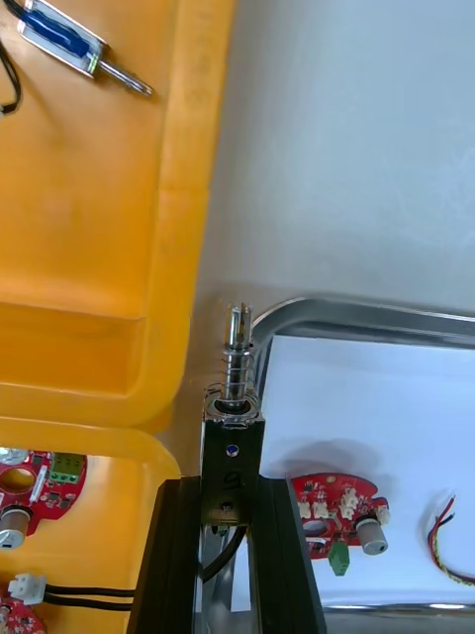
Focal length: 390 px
Operator: depth of the spot at <47, 369>
I need it in centimeters. Digits only.
Robot: 15.5
Operator: What's the camera's distance to the spot at <78, 407>, in centimeters? Digits only.
Robot: 14.9
Operator: Tell me which of the spot at <102, 589> and the spot at <380, 351> is more distant from the lens.
Robot: spot at <102, 589>
Operator: Please tell me the depth of the spot at <337, 43> as seen from the camera. I need it in centimeters. Digits only.
Robot: 17.4
Operator: So how far away from us is the spot at <91, 501> in this picture, in centimeters? Digits only.
Robot: 24.4
Operator: Range to the spot at <370, 100>, in centimeters? Digits only.
Robot: 18.2
Operator: Estimate the distance that separates the spot at <102, 589> and the spot at <91, 501>. I need it in centimeters. Digits only.
Robot: 7.9
Operator: Give the 3D distance separating the spot at <337, 43> and the spot at <370, 100>. I need it in centimeters. Digits only.
Robot: 2.9
